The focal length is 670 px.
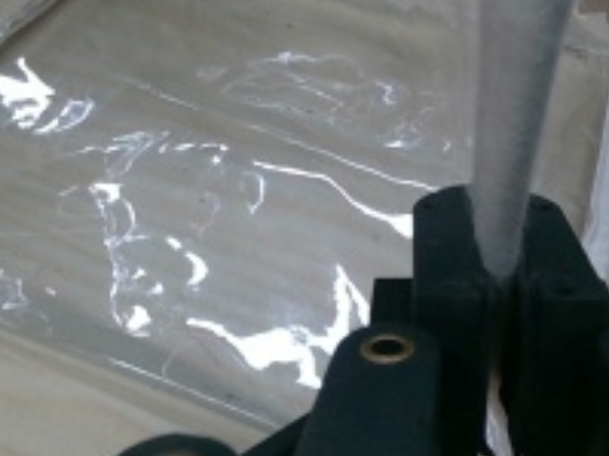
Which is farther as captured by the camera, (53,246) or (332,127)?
(332,127)

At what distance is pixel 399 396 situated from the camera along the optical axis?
6.5 cm

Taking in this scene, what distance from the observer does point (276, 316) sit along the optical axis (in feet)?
0.668

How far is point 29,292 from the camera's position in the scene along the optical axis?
0.710 feet

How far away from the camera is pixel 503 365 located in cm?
8.5

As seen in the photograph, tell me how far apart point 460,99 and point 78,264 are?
147mm

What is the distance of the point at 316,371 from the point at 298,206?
0.060m

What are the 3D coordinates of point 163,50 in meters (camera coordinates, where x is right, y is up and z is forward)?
(-0.056, 0.073, 0.284)

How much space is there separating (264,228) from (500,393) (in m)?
0.143

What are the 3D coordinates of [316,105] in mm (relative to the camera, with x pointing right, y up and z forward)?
(5, 47, 260)

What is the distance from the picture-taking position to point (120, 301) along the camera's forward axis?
21.1 centimetres

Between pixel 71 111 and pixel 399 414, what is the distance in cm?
23.0

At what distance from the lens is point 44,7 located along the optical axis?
30.5 centimetres

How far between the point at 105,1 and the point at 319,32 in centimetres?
9.6

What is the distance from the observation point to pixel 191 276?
0.215 meters

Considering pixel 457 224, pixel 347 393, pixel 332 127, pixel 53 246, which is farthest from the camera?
pixel 332 127

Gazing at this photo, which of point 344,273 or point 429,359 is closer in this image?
point 429,359

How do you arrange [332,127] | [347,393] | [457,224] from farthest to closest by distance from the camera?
[332,127], [457,224], [347,393]

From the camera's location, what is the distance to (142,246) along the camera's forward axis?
0.223m

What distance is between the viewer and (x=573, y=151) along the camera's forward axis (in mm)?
231

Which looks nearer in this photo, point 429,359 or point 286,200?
point 429,359

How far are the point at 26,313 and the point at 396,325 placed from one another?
163 mm

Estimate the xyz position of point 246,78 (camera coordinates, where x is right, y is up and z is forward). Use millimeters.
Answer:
(-22, 60, 272)
